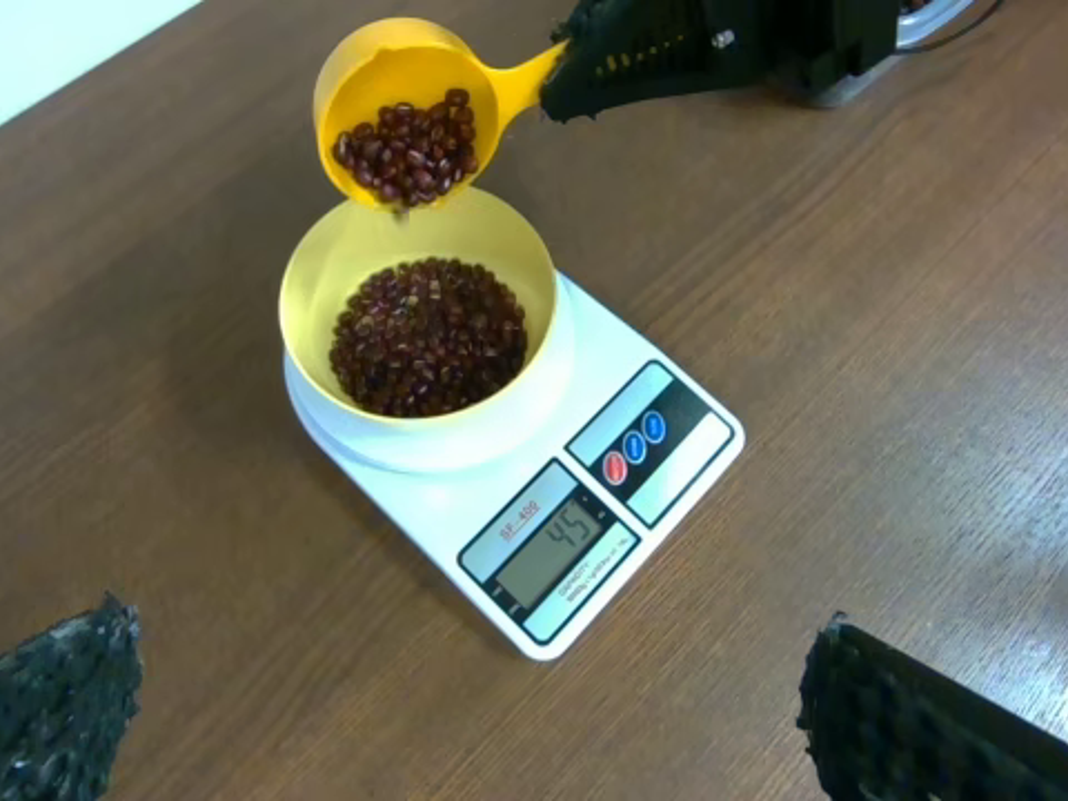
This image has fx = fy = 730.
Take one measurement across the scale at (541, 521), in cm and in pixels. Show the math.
Actual size ≈ 15.1 cm
Edge pixels: (401, 527), (613, 315)
Size in the image = √((613 − 401)² + (527 − 315)²) = 300 px
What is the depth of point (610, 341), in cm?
36.7
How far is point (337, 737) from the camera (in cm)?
31.6
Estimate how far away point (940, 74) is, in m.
0.47
